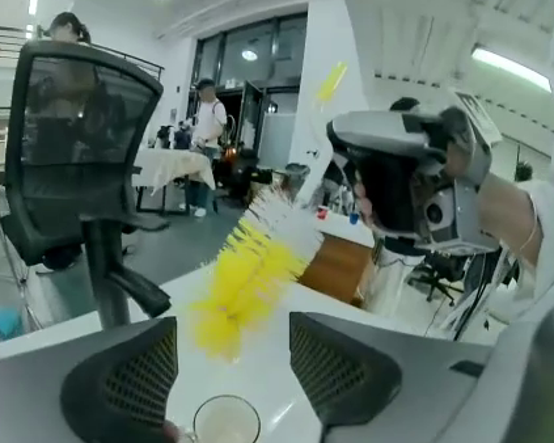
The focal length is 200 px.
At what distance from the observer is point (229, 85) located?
14.324 ft

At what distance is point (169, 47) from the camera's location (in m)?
4.393

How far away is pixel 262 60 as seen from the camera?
397.9 centimetres

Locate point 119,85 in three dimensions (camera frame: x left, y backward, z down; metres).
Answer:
(0.439, -0.396, -0.414)

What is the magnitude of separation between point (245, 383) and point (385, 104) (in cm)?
406.1

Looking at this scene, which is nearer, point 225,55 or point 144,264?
point 144,264

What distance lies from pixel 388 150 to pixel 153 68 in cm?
728.5

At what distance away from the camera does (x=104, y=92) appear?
366 mm

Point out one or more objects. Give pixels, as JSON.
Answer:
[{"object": "small clear glass cup", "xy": [227, 427]}]

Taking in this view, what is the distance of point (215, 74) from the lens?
4.522m

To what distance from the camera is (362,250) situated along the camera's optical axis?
1.067 metres

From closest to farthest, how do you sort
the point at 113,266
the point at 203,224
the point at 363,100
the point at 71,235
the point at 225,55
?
the point at 113,266 < the point at 71,235 < the point at 203,224 < the point at 363,100 < the point at 225,55

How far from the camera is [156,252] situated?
1336mm

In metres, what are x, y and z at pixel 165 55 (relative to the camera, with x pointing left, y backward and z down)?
(3.198, -4.498, -5.358)

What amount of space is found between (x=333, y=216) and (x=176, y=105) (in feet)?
18.700

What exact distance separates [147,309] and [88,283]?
1111 millimetres

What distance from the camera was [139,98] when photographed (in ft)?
1.617

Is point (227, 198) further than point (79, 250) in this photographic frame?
Yes
